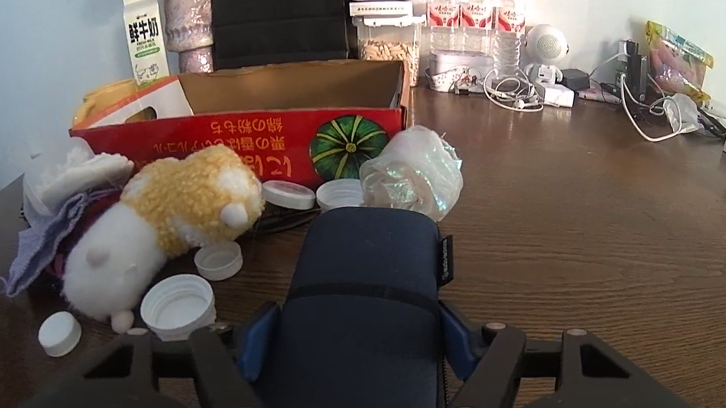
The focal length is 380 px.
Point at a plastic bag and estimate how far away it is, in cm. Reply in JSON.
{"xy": [416, 171], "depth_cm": 21.6}
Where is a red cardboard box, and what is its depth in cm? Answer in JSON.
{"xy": [307, 123], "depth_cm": 26.0}
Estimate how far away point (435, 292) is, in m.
0.14
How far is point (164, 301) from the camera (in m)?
0.18
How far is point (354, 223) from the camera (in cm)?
15.8
